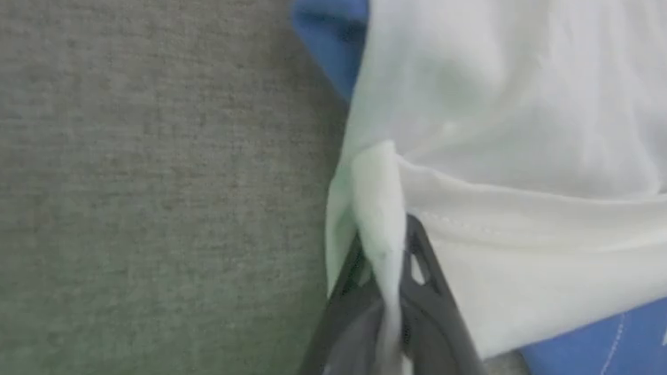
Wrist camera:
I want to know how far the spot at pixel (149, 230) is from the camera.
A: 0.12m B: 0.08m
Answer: B: 0.08m
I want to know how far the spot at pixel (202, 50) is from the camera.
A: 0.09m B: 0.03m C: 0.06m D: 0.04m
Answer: A: 0.09m
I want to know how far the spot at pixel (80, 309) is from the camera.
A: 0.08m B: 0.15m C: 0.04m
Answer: A: 0.08m
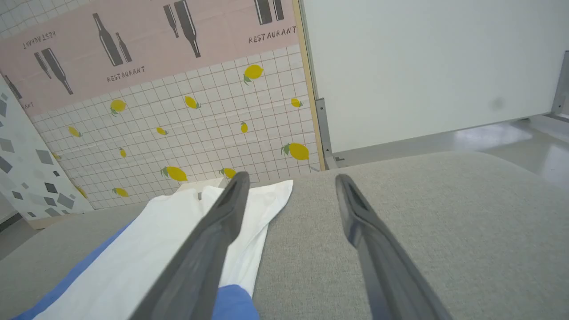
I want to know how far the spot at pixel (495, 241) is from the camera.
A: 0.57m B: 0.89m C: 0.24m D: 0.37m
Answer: C: 0.24m
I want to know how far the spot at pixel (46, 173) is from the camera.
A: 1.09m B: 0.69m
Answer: A: 1.09m
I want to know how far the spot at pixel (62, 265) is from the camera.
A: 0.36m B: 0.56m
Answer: A: 0.36m
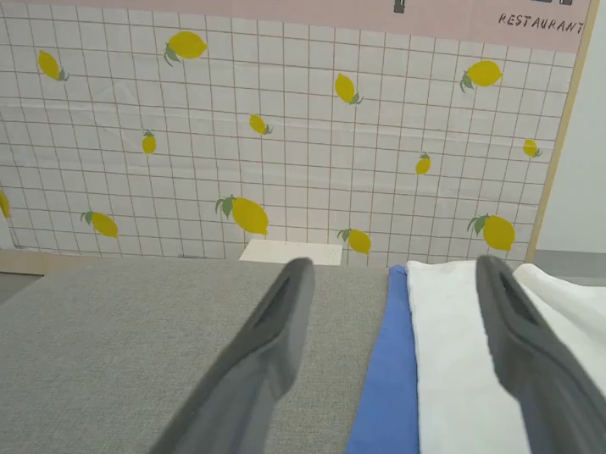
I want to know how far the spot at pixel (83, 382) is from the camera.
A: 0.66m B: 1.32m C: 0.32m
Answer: C: 0.32m
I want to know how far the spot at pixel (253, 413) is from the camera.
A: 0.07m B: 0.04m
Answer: A: 0.07m
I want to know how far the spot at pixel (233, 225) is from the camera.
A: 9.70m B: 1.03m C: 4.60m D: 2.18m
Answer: B: 1.03m
